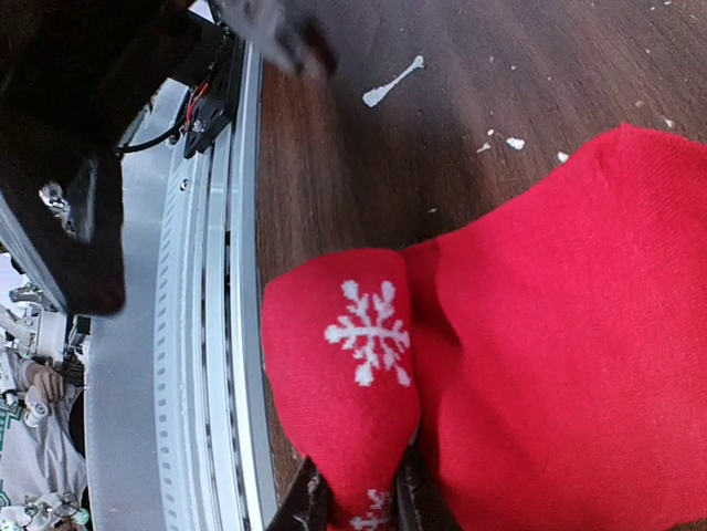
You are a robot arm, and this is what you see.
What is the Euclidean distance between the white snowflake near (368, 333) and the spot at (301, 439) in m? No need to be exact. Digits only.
0.03
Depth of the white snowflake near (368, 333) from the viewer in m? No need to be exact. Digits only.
0.08
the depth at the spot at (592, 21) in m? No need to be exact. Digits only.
0.08
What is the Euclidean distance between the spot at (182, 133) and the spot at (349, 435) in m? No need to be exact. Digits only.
0.32
